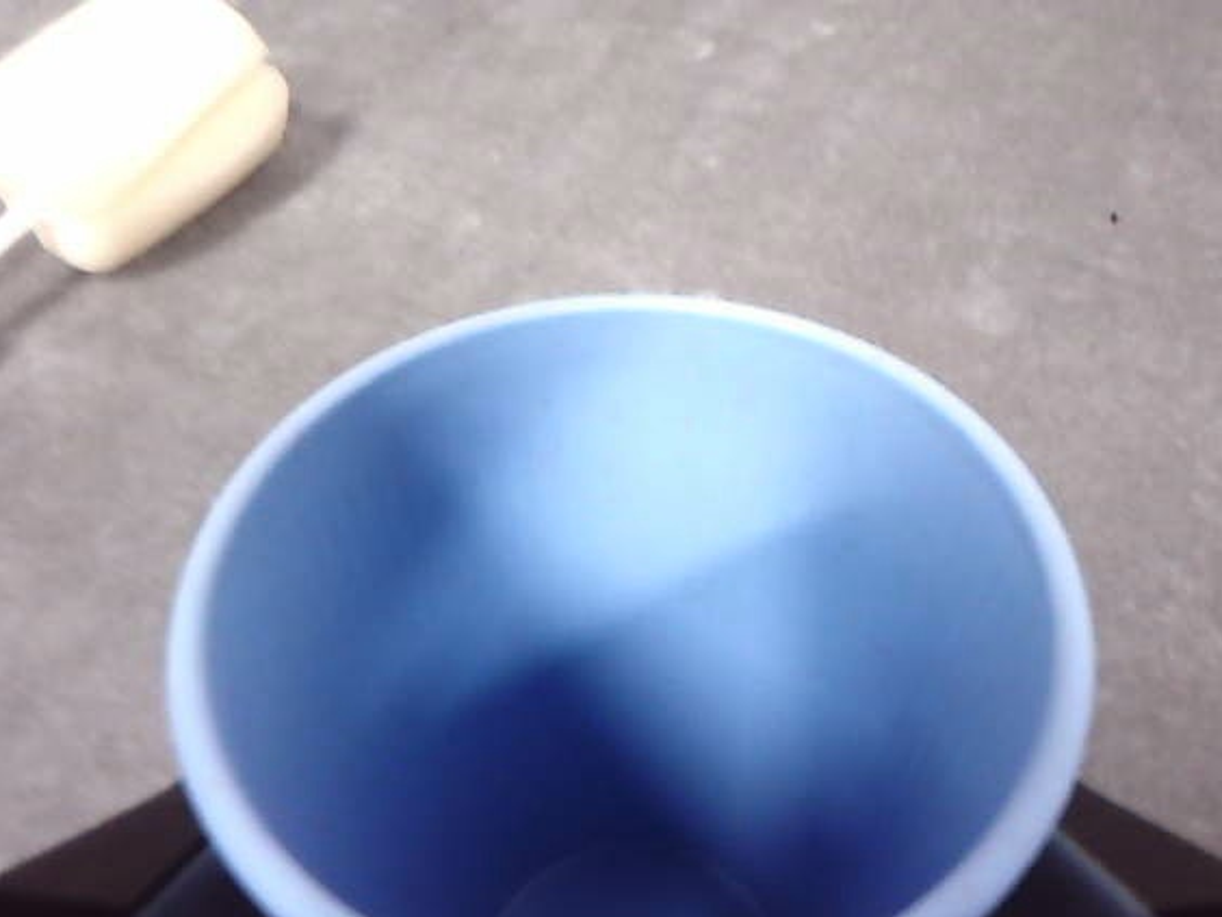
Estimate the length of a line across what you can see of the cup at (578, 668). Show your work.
Physical size ≈ 7.1 cm
Opposite edges: (167, 674), (1092, 661)
Size in the image = √((1092 - 167)² + (674 - 661)²) = 925 px
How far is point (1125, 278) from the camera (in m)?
0.266
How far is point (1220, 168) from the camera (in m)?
0.292
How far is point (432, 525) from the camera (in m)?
0.111
